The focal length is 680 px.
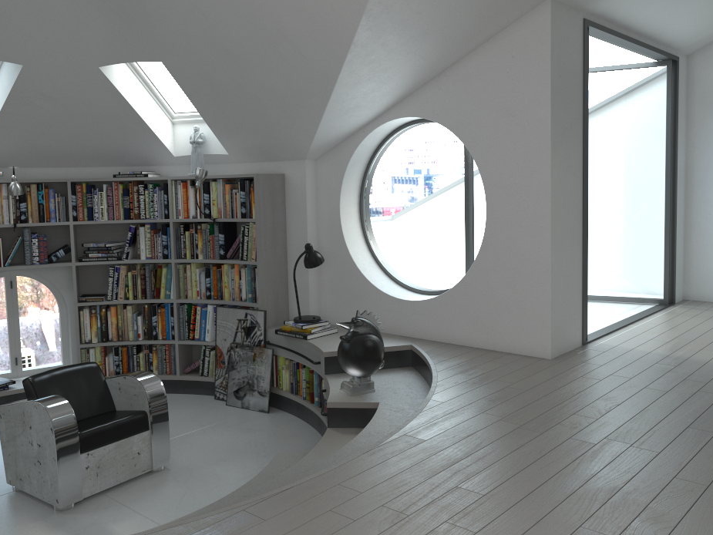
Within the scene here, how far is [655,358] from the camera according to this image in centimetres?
470

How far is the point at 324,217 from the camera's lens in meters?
6.08

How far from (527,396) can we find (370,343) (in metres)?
1.12

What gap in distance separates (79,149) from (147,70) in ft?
45.2

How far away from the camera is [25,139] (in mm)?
6042

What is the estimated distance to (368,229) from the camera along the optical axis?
22991 millimetres

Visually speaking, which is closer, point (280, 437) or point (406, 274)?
point (280, 437)

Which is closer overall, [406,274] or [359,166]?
[359,166]

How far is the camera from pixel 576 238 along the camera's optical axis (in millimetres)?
4979

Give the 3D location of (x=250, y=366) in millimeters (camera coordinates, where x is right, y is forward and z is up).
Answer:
(-926, 6040, -868)

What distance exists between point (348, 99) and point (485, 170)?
3.73 feet

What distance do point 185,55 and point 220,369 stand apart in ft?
9.21

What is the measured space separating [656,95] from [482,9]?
25.2 m

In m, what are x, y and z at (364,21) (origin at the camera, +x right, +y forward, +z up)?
(0.05, 3.98, 1.45)

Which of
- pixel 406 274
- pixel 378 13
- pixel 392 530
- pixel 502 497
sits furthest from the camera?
pixel 406 274

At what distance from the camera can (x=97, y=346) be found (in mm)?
6472

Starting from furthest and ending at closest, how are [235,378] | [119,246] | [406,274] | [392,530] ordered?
[406,274]
[119,246]
[235,378]
[392,530]

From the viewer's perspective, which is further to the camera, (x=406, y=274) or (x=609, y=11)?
(x=406, y=274)

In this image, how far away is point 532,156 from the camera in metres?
4.69

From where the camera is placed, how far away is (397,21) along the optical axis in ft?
13.5

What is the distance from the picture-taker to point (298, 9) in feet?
13.4

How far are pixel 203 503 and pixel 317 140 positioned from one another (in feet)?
9.55

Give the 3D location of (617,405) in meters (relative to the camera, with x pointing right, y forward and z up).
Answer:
(1.42, 3.75, -0.76)
